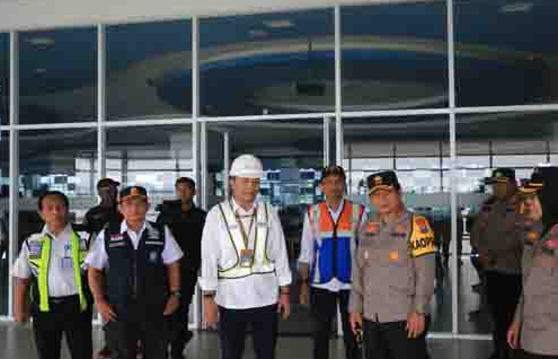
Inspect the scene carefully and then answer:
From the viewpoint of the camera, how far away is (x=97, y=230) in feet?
16.2

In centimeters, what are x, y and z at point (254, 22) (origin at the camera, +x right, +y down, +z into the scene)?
(-28, -178, 652)

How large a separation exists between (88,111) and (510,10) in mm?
4986

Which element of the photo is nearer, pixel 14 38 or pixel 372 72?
pixel 372 72

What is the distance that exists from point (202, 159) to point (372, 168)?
1.97 m

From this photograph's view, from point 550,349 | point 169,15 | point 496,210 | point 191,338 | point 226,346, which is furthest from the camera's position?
point 169,15

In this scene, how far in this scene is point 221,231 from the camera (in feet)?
11.1

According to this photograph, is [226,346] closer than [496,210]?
Yes

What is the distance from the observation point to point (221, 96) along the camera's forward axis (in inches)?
262

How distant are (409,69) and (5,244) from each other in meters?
5.40

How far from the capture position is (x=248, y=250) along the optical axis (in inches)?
133

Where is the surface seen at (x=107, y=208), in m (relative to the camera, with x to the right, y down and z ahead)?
(-1.49, 0.25, 5.13)

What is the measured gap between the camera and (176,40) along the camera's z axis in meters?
6.82

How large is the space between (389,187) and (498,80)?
3.31 metres

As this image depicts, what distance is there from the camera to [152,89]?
6.92 metres

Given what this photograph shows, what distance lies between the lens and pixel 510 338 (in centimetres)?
288

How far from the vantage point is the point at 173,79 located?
6925mm

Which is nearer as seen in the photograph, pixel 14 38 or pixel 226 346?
pixel 226 346

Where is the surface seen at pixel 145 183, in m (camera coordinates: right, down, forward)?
(-1.59, 0.05, 7.05)

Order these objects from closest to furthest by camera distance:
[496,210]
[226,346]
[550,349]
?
[550,349], [226,346], [496,210]

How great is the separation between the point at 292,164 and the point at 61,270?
3.35 meters

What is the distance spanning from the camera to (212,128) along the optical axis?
672cm

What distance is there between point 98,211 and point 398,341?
10.1 feet
